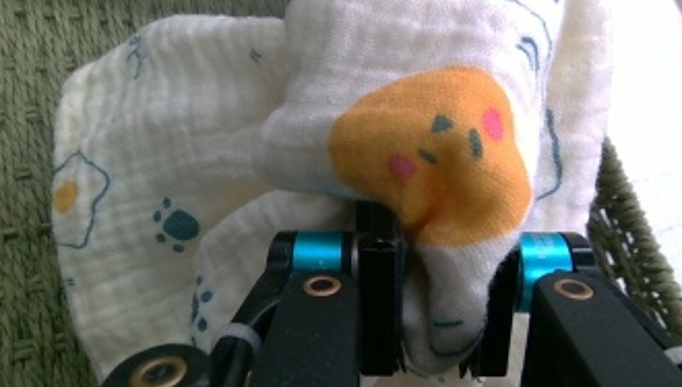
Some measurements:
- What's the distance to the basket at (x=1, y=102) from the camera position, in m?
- 0.187m.
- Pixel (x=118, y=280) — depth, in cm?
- 12.5cm.
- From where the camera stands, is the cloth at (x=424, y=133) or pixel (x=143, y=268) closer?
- The cloth at (x=424, y=133).
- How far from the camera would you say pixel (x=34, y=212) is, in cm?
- 17.6cm.
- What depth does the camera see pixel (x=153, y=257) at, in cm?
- 12.7cm.
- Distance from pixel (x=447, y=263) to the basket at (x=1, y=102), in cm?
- 19.3cm.
